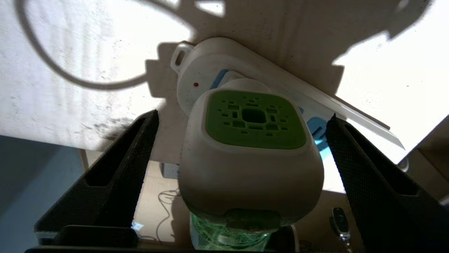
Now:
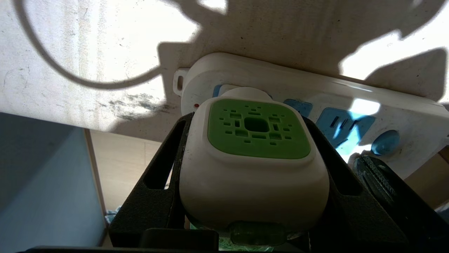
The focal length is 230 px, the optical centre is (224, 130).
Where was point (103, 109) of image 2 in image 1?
[88, 131]
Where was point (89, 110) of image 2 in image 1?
[76, 132]
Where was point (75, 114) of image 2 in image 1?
[63, 136]
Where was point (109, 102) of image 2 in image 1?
[94, 125]
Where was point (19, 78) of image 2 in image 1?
[10, 105]
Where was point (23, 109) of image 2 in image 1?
[15, 132]
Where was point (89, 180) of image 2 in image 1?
hidden
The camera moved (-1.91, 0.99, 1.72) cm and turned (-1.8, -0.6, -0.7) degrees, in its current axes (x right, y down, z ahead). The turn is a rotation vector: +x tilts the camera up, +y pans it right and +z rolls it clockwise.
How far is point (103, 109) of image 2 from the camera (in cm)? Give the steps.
In image 1: (88, 131)
Lens distortion: small
Corrected for the turn = (88, 131) rotated by (1.8, 0.6, 0.7) degrees = (91, 122)
Shift in y = 122 − 109 = 13 px
Pixels from centre = 122 − 130 = -8 px
Depth = (focal length × move down − pixels from centre × move ahead) / shift = (230 × 0.99 − (-8) × 1.72) / 13 = (227.7 − (-13.76)) / 13 = 241.46 / 13 = 18.6 cm
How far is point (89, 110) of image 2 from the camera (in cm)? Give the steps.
In image 1: (76, 132)
Lens distortion: small
Corrected for the turn = (76, 132) rotated by (1.8, 0.6, 0.7) degrees = (79, 123)
Shift in y = 123 − 110 = 13 px
Pixels from centre = 123 − 130 = -7 px
Depth = (focal length × move down − pixels from centre × move ahead) / shift = (230 × 0.99 − (-7) × 1.72) / 13 = (227.7 − (-12.04)) / 13 = 239.74 / 13 = 18.4 cm
